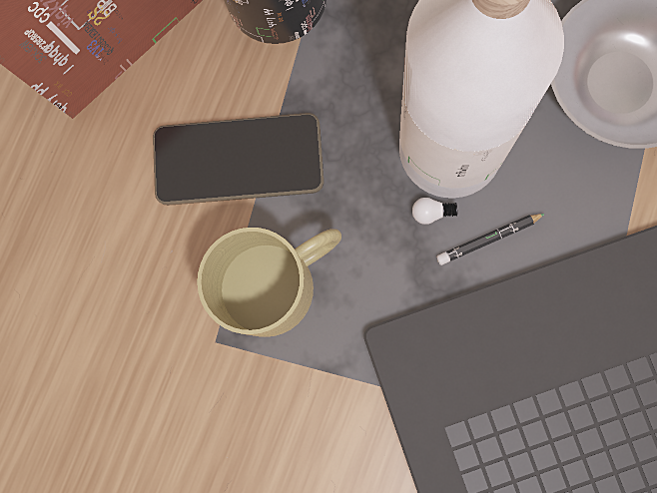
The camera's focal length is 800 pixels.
- depth check: point [494, 96] vs point [383, 281], which is farther
= point [383, 281]
- Camera distance of the laptop at [584, 386], in m? Number only.
= 0.628
- Estimate depth: the pencil at [487, 239]. In m, please. Number only.
= 0.653
- I want to know how far the bowl at [637, 67] is from the camera. In m, please. Number only.
= 0.668
- From this vantage point, how far off is point [495, 139], in m? Number only.
= 0.493
- How far into the scene is the phone at [238, 159], counting from the camera, in m? Number only.
= 0.677
